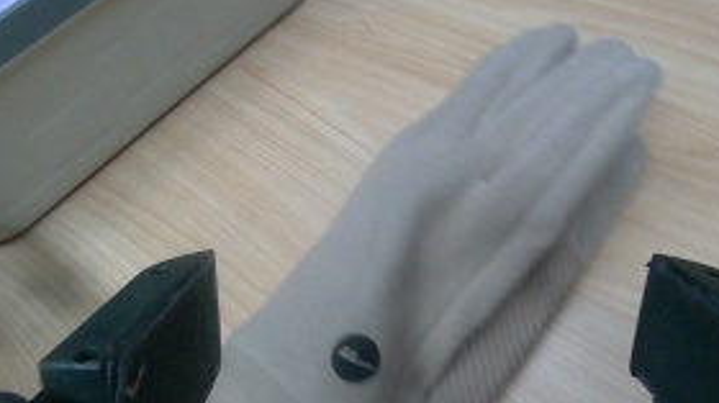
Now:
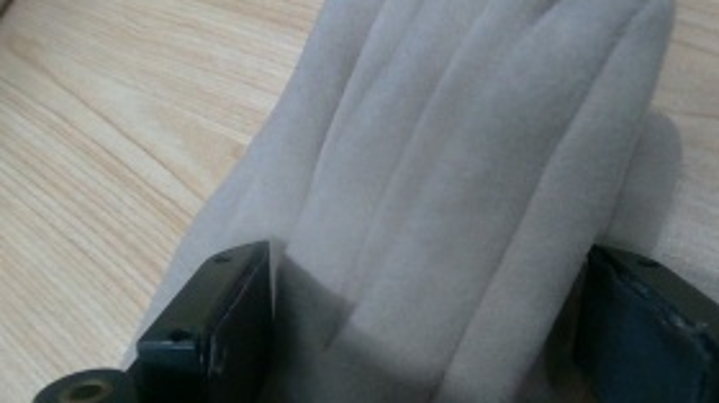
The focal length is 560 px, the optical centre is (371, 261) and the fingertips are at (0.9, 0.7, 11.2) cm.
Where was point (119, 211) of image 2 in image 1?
[321, 161]
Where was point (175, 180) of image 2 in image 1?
[361, 149]
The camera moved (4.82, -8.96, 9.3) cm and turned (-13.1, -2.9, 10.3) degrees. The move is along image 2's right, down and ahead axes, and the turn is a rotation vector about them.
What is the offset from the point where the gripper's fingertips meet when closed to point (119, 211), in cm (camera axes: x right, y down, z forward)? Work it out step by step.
In image 1: (321, 161)
Lens distortion: small
With the camera's turn undone = (321, 161) rotated by (13.1, 2.9, -10.3) degrees = (317, 31)
Parallax in x = 317 - 119 = 198 px
Pixels from centre = 317 - 371 = -54 px
Depth = (focal length * move right - pixels from centre * move ahead) / parallax = (560 * 4.82 - (-54) * 9.3) / 198 = (2699.2 - (-502.2)) / 198 = 3201.4 / 198 = 16.2 cm
Right of the camera = (x - centre x) * depth / focal length = (119 - 371) * 16.2 / 560 = -7.3 cm
Down from the camera = (y - centre y) * depth / focal length = (211 - 261) * 16.2 / 560 = -1.4 cm
Offset = (right, down, depth) - fingertips = (-7.3, -1.4, 16.2) - (0.9, 0.7, 11.2) = (-8.2, -2.1, 5.0) cm
Between the fingers? no
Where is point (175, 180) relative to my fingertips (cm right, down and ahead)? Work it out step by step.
In image 1: (361, 149)
Lens distortion: small
With the camera's turn undone = (361, 149) rotated by (13.1, 2.9, -10.3) degrees = (356, 9)
Parallax in x = 356 - 175 = 181 px
Pixels from centre = 356 - 371 = -15 px
Depth = (focal length * move right - pixels from centre * move ahead) / parallax = (560 * 4.82 - (-15) * 9.3) / 181 = (2699.2 - (-139.5)) / 181 = 2838.7 / 181 = 15.7 cm
Right of the camera = (x - centre x) * depth / focal length = (175 - 371) * 15.7 / 560 = -5.5 cm
Down from the camera = (y - centre y) * depth / focal length = (180 - 261) * 15.7 / 560 = -2.3 cm
Offset = (right, down, depth) - fingertips = (-5.5, -2.3, 15.7) - (0.9, 0.7, 11.2) = (-6.4, -3.0, 4.5) cm
Between the fingers? no
